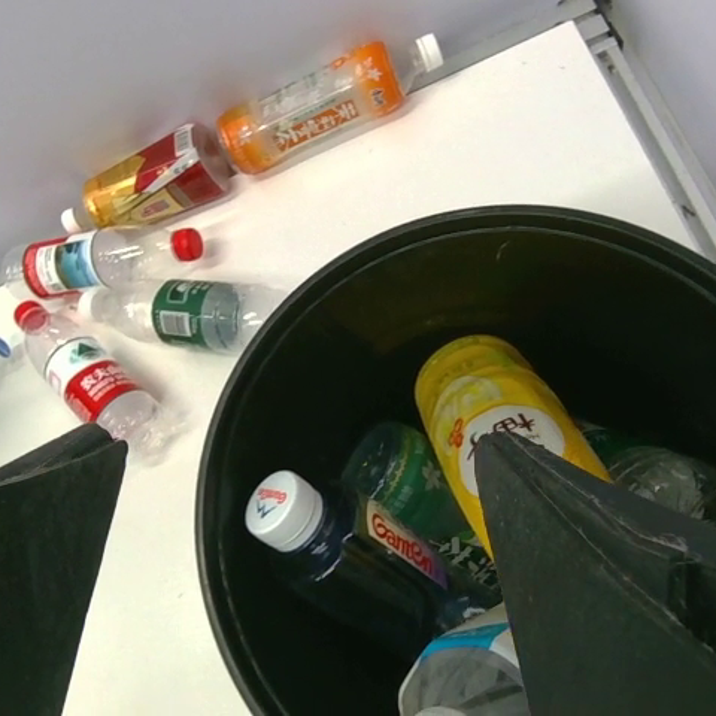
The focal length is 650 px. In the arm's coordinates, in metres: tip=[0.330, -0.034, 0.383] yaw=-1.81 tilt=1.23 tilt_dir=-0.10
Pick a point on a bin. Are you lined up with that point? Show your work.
Bin: at (575, 224)
Spot straight below the gripper: (454, 511)
Error right in the image ≈ 0.072 m
Error up in the image ≈ 0.098 m
Image right, in the arm's axes = (cos(yaw), sin(yaw)) = (cos(-1.81), sin(-1.81)) = (-0.237, -0.972)
Image up, in the arm's axes = (-sin(yaw), cos(yaw)) = (0.972, -0.237)
Move = error right · image right + error up · image up = 0.072 · (-0.237, -0.972) + 0.098 · (0.972, -0.237) = (0.078, -0.093) m
Target = tip + move = (0.330, -0.034) + (0.078, -0.093) = (0.408, -0.127) m
Length of the move = √(0.078² + (-0.093)²) = 0.121 m
Lined up (within 0.02 m)? 0.121 ≥ 0.02, so no
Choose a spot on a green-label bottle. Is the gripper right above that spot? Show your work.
Green-label bottle: at (194, 313)
Spot straight below the gripper: (454, 511)
Error right in the image ≈ -0.230 m
Error up in the image ≈ 0.184 m
Image right, in the arm's axes = (cos(yaw), sin(yaw)) = (cos(-1.81), sin(-1.81)) = (-0.237, -0.972)
Image up, in the arm's axes = (-sin(yaw), cos(yaw)) = (0.972, -0.237)
Move = error right · image right + error up · image up = -0.230 · (-0.237, -0.972) + 0.184 · (0.972, -0.237) = (0.233, 0.180) m
Target = tip + move = (0.330, -0.034) + (0.233, 0.180) = (0.563, 0.146) m
Length of the move = √(0.233² + 0.180²) = 0.294 m
Lined up (within 0.02 m)? 0.294 ≥ 0.02, so no
